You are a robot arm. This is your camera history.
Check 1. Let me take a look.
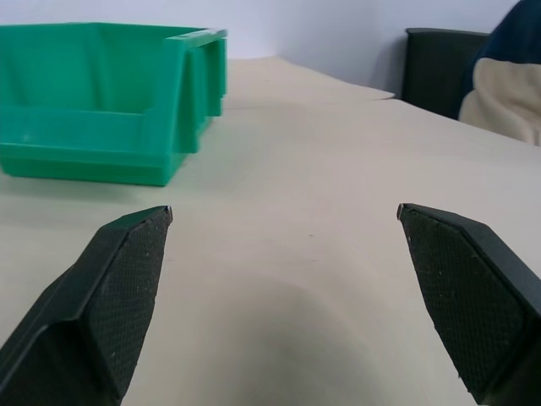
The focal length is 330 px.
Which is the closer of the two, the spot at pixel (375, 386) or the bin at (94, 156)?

The spot at pixel (375, 386).

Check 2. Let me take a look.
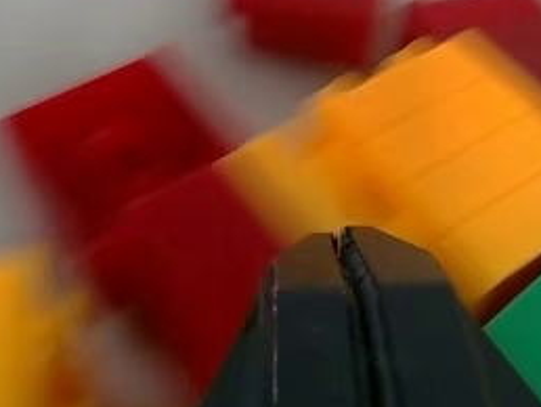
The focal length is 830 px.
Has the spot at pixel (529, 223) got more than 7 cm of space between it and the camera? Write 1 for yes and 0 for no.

1

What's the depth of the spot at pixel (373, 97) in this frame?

12.6 cm.

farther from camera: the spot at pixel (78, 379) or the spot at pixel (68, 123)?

The spot at pixel (68, 123).

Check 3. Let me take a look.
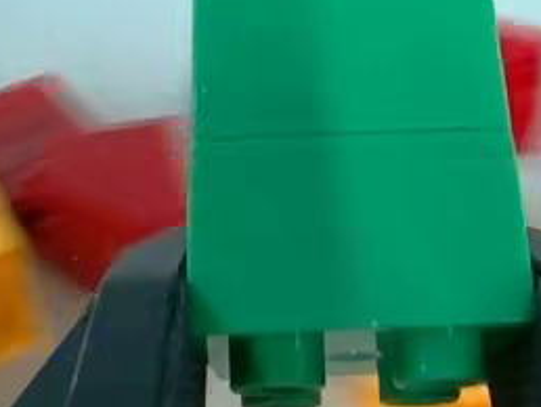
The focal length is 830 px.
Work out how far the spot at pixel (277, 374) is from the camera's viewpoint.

8.0 cm.

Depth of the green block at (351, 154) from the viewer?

8.5 cm.

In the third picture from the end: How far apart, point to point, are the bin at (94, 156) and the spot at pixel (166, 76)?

6.1 cm.

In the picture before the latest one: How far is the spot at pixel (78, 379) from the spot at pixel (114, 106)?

4.7 cm.

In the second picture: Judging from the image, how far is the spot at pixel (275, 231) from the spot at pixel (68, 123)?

4.2 cm.

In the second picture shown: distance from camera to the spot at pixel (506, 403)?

6.5 cm.

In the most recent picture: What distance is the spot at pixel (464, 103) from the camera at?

8.7 cm.

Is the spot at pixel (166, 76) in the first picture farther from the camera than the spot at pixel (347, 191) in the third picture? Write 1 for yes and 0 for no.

1

